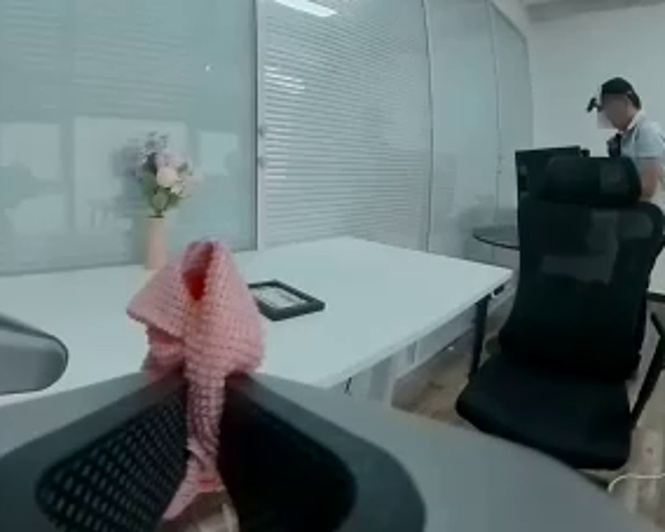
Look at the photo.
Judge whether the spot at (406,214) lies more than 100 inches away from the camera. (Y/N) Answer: N
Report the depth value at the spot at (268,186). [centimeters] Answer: 108.4 centimeters
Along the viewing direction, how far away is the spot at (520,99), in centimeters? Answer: 303.7 centimeters
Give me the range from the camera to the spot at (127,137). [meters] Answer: 0.722 meters
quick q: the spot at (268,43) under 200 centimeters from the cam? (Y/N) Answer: Y
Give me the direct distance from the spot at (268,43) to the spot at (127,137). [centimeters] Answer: 55.7 centimeters
